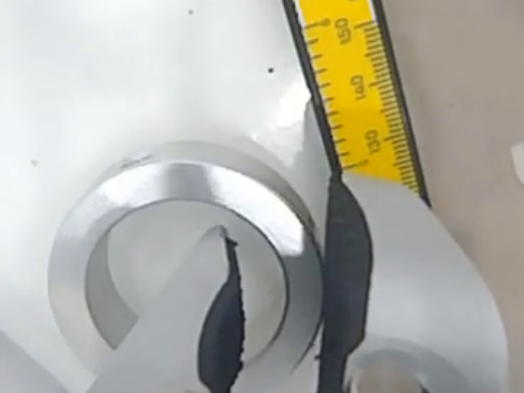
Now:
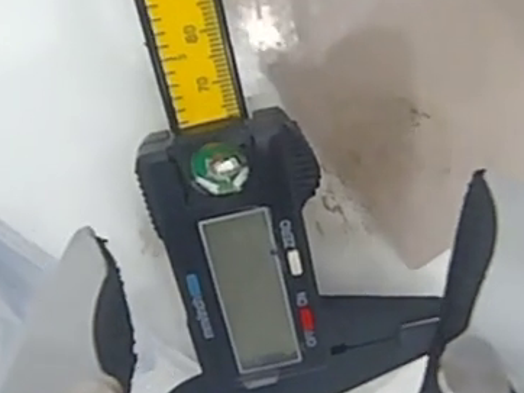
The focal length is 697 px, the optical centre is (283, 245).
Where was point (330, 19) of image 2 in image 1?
out of view
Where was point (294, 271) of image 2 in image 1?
out of view
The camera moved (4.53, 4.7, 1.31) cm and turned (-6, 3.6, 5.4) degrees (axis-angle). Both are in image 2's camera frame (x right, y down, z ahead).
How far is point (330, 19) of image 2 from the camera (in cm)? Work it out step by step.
In image 1: out of view, so can't triangulate
Depth ≈ 14.0 cm
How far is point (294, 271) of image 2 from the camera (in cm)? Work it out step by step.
In image 1: out of view, so can't triangulate
Depth ≈ 12.9 cm
